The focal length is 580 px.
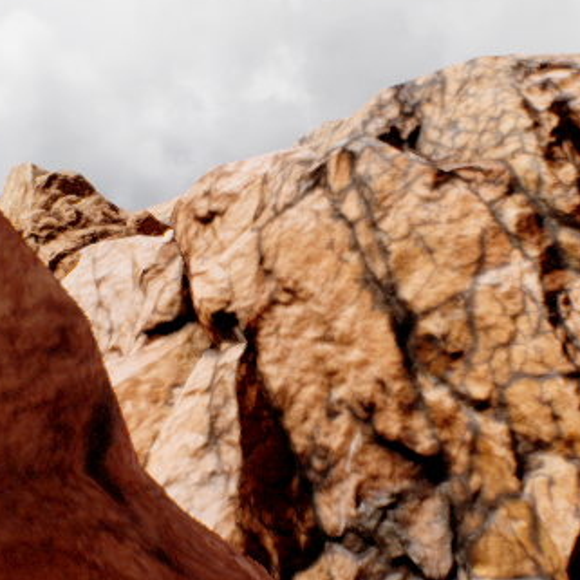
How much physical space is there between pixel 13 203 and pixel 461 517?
5911cm

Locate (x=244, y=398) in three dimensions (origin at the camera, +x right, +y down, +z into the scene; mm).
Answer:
(-1598, 3743, 19813)

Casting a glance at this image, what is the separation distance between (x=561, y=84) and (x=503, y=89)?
1.93 metres

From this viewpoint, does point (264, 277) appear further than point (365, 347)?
Yes

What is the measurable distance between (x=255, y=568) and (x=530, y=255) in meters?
14.3

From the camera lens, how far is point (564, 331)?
16.5 meters

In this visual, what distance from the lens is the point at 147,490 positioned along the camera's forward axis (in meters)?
3.45

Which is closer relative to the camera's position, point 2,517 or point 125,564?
point 2,517

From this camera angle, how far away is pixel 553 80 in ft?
66.4

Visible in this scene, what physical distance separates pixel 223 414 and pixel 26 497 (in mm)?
17215

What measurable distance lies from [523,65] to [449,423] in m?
12.8

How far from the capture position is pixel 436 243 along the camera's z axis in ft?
60.4

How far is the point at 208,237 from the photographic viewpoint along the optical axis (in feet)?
81.3

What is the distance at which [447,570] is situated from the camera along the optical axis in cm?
1769

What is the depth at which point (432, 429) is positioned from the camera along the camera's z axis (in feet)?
58.5

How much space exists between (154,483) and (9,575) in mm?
1703

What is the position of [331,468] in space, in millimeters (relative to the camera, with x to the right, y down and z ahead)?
(1336, 5966, 19306)

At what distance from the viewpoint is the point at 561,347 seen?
16.2 metres

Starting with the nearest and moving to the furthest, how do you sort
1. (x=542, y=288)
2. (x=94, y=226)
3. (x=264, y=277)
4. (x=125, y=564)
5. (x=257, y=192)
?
1. (x=125, y=564)
2. (x=542, y=288)
3. (x=264, y=277)
4. (x=257, y=192)
5. (x=94, y=226)

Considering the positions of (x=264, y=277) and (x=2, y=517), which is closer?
(x=2, y=517)

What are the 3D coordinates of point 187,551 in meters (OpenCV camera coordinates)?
(-0.63, 1.58, 3.45)

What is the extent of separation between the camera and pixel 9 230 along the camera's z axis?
241 centimetres

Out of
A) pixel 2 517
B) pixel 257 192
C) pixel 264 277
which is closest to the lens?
pixel 2 517
